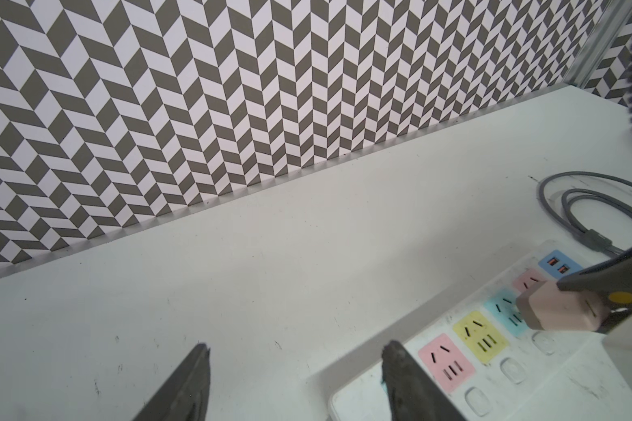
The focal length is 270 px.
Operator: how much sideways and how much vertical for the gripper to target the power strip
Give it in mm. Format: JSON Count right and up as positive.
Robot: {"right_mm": 184, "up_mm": -146}
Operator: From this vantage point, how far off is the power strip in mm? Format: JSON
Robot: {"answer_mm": 247}
